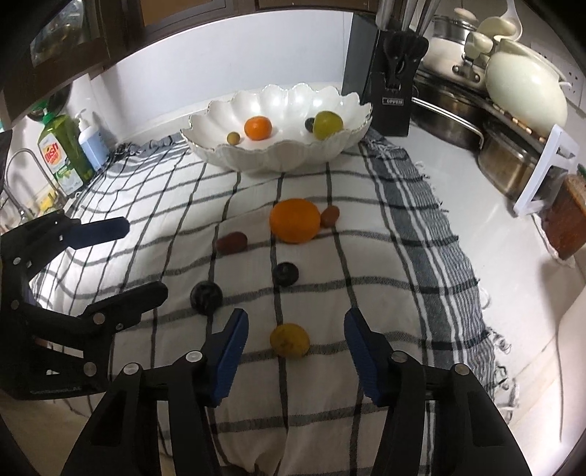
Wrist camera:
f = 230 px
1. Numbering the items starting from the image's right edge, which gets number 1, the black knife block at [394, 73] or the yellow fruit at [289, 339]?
The black knife block
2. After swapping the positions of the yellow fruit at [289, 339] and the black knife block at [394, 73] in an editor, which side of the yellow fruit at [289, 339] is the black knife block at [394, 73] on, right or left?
Left
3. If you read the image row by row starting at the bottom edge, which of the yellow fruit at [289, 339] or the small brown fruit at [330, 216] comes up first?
The yellow fruit
